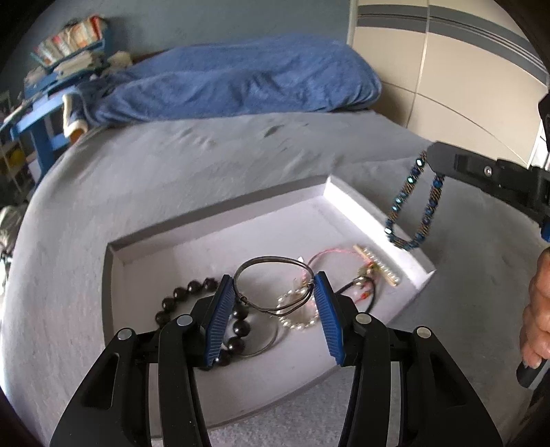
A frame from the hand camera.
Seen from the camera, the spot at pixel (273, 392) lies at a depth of 0.12 m.
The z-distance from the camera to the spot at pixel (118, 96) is 0.51 m.
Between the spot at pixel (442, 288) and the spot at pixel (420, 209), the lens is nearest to the spot at pixel (442, 288).
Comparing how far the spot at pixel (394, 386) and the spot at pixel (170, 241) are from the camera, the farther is the spot at pixel (170, 241).
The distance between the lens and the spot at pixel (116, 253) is 0.18 m.
